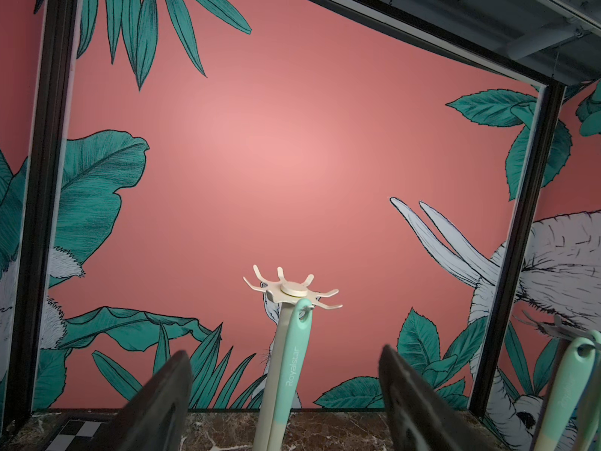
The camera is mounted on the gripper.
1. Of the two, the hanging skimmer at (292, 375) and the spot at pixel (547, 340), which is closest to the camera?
The hanging skimmer at (292, 375).
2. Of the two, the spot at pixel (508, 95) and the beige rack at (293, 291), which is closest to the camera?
The beige rack at (293, 291).
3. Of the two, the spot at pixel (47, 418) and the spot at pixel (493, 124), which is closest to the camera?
The spot at pixel (47, 418).
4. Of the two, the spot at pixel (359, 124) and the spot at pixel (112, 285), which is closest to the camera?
The spot at pixel (112, 285).
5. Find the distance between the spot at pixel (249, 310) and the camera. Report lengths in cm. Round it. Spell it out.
Sixty-two centimetres.
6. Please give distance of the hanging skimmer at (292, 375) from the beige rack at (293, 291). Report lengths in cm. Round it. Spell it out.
Six centimetres.
